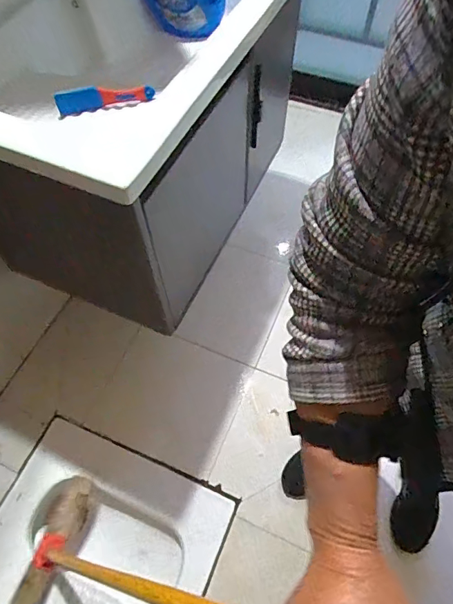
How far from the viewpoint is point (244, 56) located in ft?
2.440

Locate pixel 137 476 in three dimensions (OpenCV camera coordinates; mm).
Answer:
(-246, 483, 1165)

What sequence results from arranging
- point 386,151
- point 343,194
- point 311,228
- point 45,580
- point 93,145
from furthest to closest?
point 45,580
point 93,145
point 311,228
point 343,194
point 386,151

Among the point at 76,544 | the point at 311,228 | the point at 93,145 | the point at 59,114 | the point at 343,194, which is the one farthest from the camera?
the point at 76,544

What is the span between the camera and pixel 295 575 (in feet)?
3.523

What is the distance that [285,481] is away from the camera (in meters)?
1.171

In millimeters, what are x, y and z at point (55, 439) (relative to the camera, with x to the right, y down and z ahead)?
(-478, 384, 1177)

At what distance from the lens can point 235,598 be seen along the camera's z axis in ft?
3.512

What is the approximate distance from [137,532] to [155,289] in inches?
26.72

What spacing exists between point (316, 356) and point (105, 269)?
0.753 m

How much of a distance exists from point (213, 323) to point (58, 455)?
2.157 ft

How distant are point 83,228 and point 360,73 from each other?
1050mm

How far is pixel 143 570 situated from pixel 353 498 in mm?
1042

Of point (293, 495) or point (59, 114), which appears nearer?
point (59, 114)

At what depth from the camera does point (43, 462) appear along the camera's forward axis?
114.6 cm

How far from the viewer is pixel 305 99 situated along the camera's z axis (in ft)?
4.336

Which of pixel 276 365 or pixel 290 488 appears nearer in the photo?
pixel 290 488

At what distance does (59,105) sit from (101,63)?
23.6 centimetres

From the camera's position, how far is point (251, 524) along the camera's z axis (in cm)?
112.4

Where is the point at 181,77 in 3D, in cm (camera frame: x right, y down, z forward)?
(-7.4, -37.1, 69.5)

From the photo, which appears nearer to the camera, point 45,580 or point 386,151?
point 386,151

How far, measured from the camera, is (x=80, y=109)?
682mm

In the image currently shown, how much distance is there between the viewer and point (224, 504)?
115.3 centimetres
